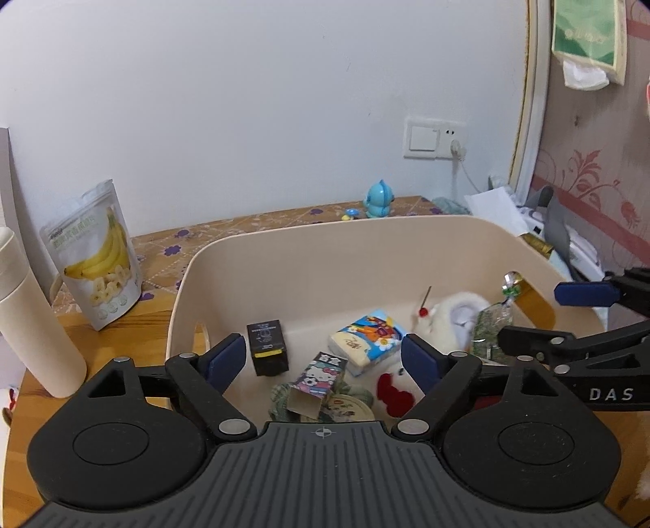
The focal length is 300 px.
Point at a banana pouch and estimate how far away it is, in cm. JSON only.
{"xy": [89, 246], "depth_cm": 26.9}
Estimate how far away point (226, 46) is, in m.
0.369
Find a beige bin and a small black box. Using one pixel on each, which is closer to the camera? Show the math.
Beige bin: pixel (317, 277), depth ≈ 28.4 cm
Small black box: pixel (269, 356), depth ≈ 24.8 cm
Depths: 24.8 < 28.4
Closer: small black box
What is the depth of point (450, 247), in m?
0.300
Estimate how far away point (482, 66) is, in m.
0.516
